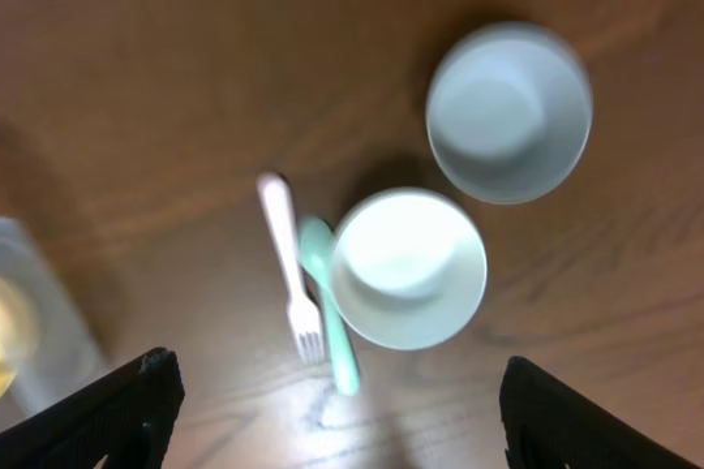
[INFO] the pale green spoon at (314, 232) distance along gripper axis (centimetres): 25.7
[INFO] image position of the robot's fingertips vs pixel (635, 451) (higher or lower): higher
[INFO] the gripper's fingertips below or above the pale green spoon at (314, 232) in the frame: below
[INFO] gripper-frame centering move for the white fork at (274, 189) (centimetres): left by 5.3; down by 4.3
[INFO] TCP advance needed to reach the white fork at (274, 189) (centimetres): 26.6
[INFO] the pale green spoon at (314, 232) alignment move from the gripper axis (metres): left by 0.019; down by 0.079
